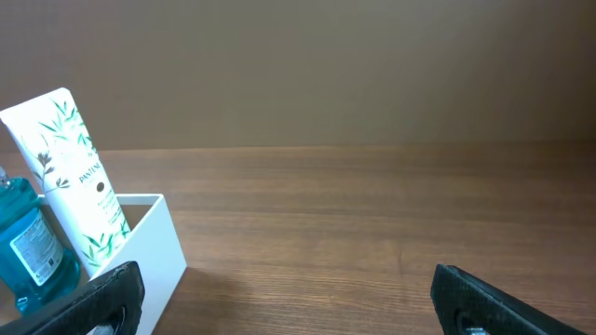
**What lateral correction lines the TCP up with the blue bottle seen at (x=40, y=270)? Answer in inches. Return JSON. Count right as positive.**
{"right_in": -9.6}

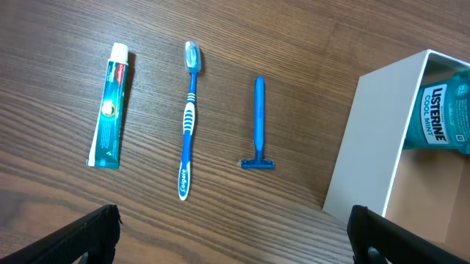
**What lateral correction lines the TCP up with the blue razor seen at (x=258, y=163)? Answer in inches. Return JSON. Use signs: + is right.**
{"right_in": 1.2}

